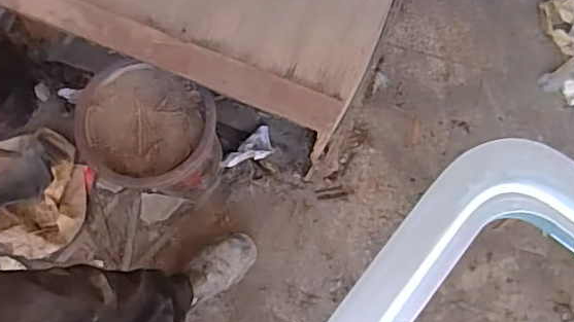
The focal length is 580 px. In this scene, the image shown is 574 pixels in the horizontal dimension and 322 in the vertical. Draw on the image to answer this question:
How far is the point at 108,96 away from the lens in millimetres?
1093

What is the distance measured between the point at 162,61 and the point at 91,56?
0.534 meters

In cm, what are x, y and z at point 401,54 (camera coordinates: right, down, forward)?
(27.9, -26.0, 141.3)

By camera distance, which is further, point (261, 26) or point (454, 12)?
point (454, 12)

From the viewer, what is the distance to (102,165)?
42.00 inches

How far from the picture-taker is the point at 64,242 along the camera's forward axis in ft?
4.294

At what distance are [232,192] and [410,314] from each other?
759 millimetres

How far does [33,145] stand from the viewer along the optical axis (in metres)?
1.330

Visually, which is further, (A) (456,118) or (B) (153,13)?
(A) (456,118)

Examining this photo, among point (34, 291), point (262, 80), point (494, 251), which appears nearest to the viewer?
point (34, 291)

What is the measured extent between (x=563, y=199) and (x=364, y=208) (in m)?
0.669

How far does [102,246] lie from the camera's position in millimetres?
1311

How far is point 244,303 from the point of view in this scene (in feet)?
4.118

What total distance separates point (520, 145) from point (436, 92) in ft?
2.426

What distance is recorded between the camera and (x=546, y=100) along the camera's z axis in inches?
53.53

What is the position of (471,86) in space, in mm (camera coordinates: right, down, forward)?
(443, -178, 1386)

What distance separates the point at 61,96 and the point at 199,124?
481 millimetres

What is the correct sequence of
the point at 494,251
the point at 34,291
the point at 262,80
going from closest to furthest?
the point at 34,291 → the point at 262,80 → the point at 494,251

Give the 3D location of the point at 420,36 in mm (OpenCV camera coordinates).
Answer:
(329, -306, 1426)

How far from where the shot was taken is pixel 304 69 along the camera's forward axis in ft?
3.148

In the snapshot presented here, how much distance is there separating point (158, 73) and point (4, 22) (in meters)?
0.384

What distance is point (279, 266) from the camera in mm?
1272
